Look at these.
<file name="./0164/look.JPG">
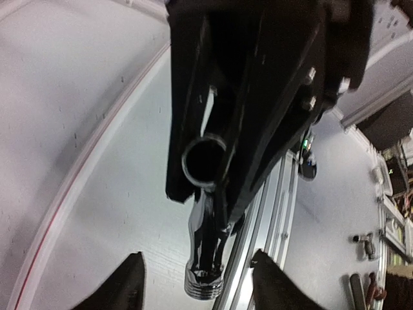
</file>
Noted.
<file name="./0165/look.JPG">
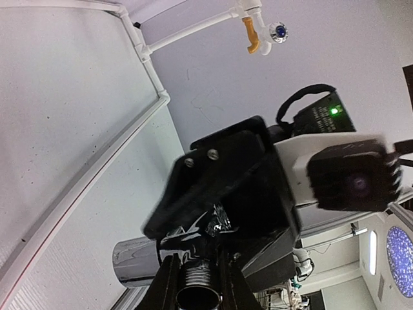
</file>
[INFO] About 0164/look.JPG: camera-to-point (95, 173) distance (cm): 26.6
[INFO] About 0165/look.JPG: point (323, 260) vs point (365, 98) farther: point (323, 260)
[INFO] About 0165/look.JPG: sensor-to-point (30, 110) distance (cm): 28.0
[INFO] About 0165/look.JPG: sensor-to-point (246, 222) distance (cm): 14.8
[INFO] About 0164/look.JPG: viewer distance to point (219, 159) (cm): 8.1
